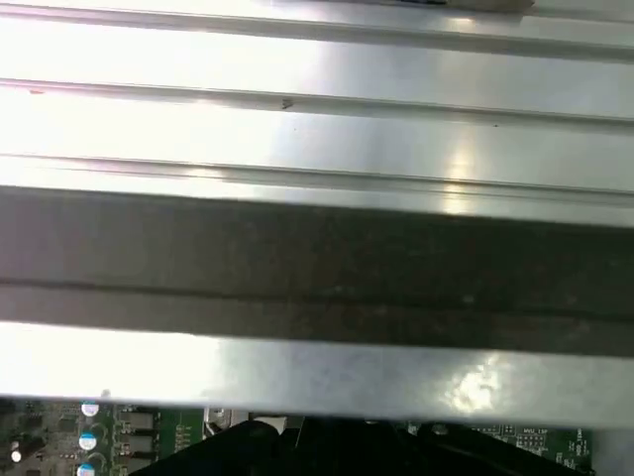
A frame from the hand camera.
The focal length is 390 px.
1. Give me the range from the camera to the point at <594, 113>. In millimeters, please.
214
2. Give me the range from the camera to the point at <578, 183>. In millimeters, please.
216
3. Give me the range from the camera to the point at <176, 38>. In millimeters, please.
209
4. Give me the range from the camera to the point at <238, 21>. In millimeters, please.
210
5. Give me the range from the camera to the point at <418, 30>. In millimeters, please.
212
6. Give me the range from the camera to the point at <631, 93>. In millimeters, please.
215
